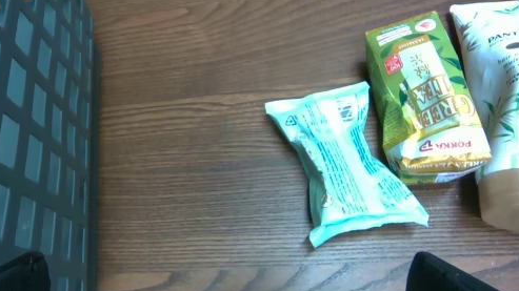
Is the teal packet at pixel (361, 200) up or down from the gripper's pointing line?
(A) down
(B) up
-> A
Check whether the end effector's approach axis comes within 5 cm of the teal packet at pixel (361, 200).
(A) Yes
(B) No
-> B
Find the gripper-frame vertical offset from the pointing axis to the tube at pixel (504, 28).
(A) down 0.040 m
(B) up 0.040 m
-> B
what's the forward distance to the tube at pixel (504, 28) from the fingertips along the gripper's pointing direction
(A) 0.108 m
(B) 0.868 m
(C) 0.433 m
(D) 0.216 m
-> D
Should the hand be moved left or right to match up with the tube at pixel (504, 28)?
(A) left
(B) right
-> B
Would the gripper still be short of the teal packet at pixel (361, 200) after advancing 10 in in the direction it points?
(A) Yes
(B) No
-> B
